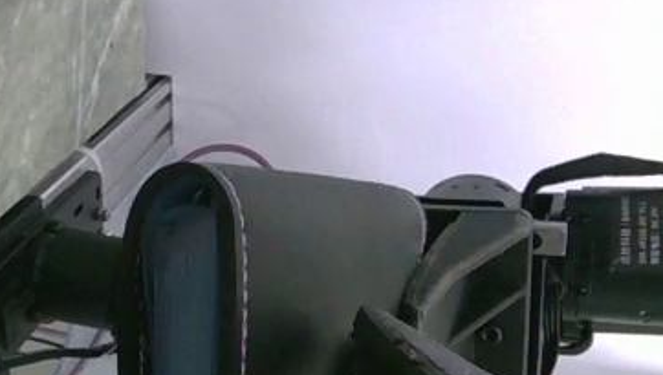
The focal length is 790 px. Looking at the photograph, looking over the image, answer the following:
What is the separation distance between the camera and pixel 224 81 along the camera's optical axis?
0.74 metres

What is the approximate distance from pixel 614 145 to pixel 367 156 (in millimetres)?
200

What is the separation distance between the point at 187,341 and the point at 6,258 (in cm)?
36.1

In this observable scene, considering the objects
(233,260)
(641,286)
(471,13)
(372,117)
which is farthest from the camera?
(372,117)

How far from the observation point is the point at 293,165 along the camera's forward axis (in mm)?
762

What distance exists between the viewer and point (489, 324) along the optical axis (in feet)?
0.86

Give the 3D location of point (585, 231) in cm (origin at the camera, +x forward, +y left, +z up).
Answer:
(33.3, -9.5, -1.8)

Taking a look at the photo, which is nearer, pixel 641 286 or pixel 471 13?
pixel 641 286

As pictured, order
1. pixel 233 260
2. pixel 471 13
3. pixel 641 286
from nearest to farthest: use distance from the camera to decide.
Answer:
pixel 233 260 → pixel 641 286 → pixel 471 13

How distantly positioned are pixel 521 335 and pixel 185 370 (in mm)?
157

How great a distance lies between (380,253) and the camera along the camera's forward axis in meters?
0.18

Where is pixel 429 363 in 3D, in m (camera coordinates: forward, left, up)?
(0.114, -0.013, -0.025)

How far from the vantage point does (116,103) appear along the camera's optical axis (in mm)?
620

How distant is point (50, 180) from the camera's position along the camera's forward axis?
0.52m

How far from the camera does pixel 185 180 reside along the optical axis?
13.1cm

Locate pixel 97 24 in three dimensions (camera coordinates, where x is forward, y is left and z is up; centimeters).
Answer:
(56.7, 17.2, 12.1)

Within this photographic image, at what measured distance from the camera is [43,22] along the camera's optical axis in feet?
1.57

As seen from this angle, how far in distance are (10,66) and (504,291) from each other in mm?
324

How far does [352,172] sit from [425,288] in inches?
21.84

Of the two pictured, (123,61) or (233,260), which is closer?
(233,260)

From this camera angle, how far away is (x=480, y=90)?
2.328 ft

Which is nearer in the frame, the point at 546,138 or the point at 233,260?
the point at 233,260
